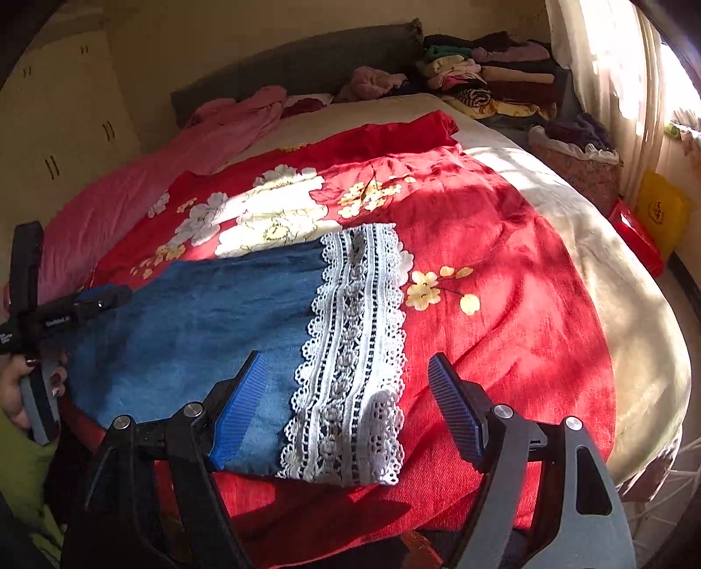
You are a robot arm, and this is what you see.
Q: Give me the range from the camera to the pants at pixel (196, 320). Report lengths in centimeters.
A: 23.3
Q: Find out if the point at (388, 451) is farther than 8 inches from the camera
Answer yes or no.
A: no
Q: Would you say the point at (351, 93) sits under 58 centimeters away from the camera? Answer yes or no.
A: no
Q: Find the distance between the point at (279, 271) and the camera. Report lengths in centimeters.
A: 24.6
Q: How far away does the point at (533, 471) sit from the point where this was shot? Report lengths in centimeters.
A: 9.3
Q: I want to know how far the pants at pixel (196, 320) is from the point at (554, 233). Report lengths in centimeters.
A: 38.0
